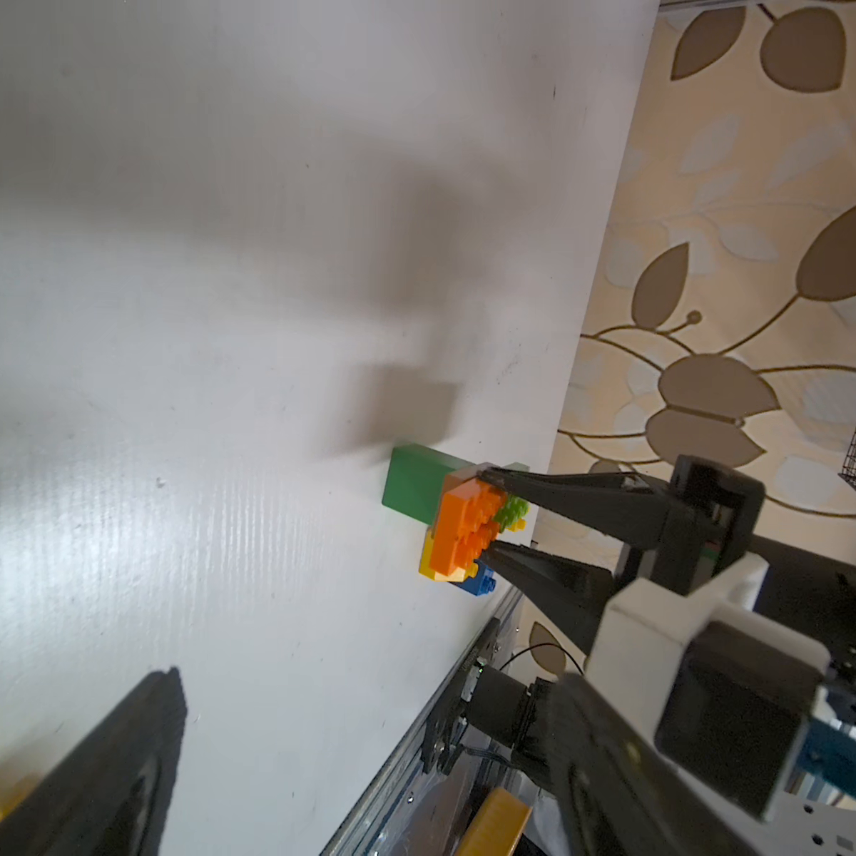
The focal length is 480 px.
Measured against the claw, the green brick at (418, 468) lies right.
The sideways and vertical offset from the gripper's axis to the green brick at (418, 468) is 28 mm right and 47 mm down.
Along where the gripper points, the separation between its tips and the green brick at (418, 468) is 158 mm.
